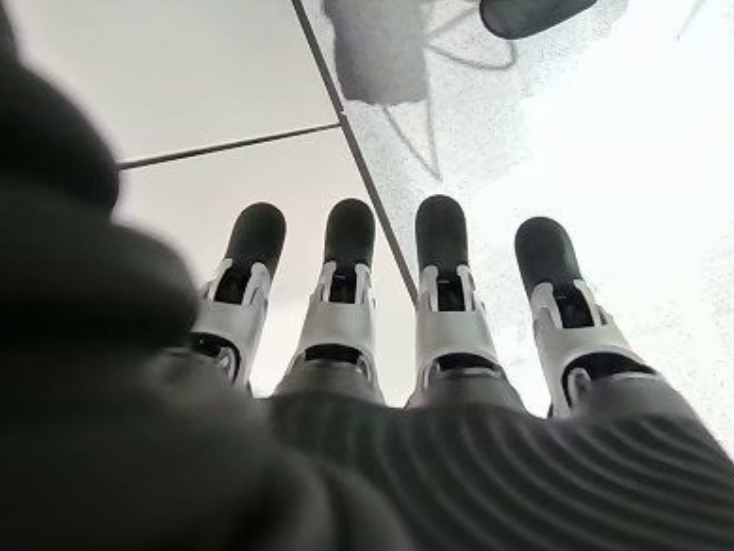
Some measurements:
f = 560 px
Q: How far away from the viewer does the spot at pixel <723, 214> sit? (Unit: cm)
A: 53.7 centimeters
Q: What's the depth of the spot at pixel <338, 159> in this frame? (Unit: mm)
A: 489 millimeters
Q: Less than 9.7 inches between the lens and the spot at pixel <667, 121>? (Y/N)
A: N
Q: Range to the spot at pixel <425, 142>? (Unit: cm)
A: 59.8 centimeters
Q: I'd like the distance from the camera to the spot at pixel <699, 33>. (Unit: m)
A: 0.497 meters
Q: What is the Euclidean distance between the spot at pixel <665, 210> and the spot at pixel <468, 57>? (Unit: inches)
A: 9.6 inches
